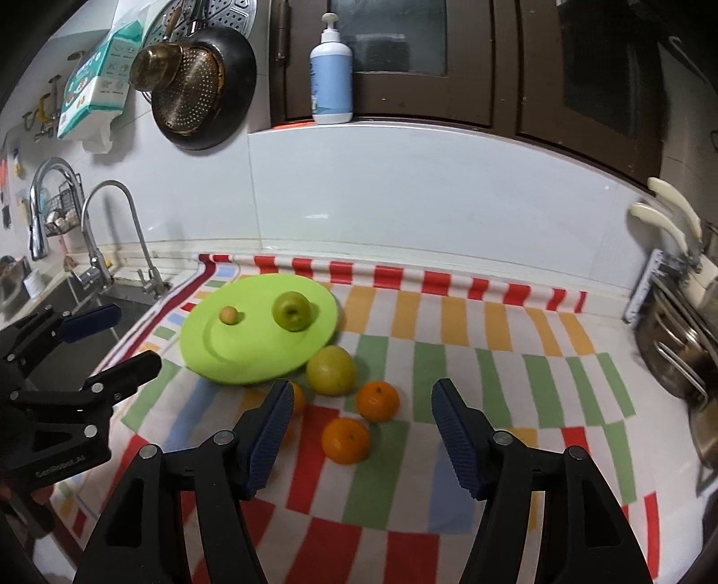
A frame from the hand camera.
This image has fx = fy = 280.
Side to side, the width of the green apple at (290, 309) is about 4.9 cm.
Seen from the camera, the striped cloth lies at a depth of 17.4 cm.
